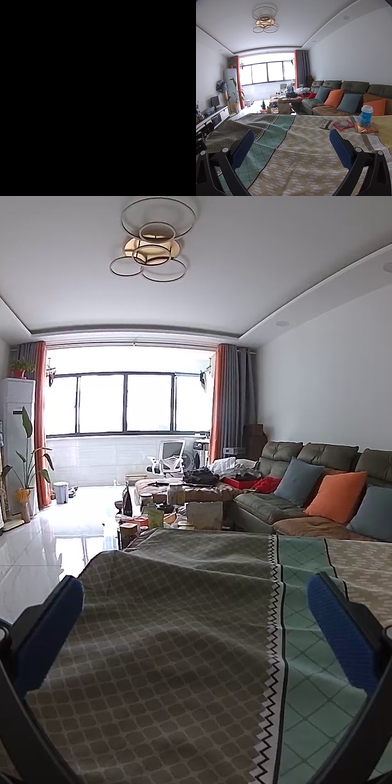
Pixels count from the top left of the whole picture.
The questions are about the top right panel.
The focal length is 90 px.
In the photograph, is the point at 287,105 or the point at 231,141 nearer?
the point at 231,141

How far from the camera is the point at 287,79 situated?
189.91 inches

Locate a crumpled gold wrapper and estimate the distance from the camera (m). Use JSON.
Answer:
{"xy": [365, 128], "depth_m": 0.245}

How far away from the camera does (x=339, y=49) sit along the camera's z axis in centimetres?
188.3

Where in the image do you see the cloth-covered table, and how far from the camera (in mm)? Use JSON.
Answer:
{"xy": [307, 150], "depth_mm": 209}

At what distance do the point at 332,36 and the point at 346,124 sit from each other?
2613 millimetres

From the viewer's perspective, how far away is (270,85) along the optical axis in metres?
4.599

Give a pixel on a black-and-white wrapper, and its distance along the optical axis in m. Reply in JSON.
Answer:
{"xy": [326, 124], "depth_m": 0.326}

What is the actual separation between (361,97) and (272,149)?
1453 mm

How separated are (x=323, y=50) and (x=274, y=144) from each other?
9.840ft

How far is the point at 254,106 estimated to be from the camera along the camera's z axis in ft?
11.663

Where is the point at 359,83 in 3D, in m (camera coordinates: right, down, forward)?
(1.139, -0.277, 1.310)

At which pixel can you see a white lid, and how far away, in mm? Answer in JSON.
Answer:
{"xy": [367, 108], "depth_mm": 286}

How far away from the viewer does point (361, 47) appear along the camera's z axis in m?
1.226

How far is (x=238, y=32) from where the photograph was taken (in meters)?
1.545

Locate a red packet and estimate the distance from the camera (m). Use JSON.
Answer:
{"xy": [343, 124], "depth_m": 0.310}

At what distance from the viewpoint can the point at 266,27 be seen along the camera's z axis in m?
1.621

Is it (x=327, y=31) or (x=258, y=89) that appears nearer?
(x=327, y=31)

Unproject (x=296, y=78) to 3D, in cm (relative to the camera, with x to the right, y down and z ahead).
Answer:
(11.3, -76.1, 365.0)

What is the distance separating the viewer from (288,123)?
37.6 centimetres

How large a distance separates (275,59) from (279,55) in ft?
1.851

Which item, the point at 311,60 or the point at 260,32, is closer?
the point at 260,32
